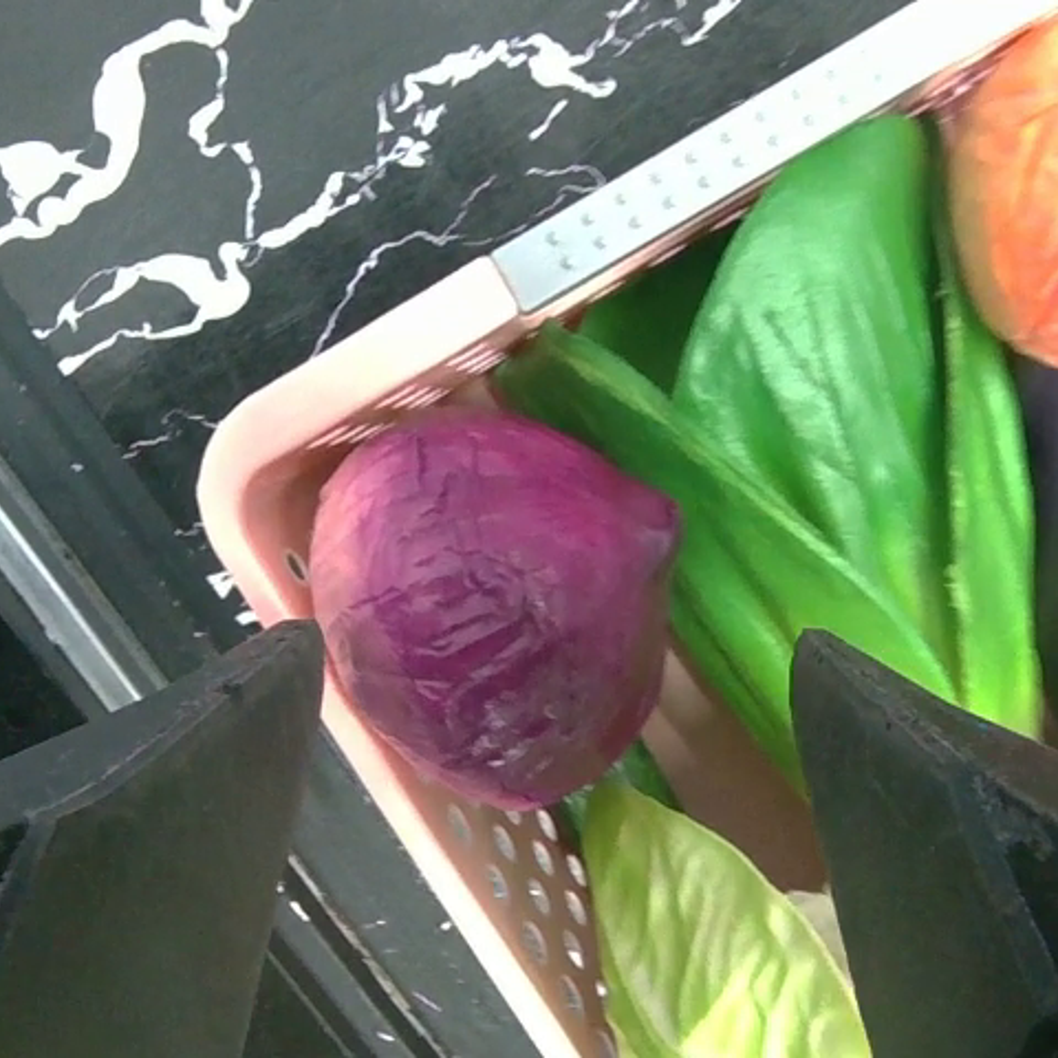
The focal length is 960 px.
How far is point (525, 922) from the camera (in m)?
0.18
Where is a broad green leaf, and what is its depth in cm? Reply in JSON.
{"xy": [728, 986], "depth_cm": 15.5}
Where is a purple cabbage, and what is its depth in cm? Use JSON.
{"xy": [494, 549], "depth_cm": 14.6}
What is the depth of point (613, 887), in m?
0.17
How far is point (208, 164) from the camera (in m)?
0.23
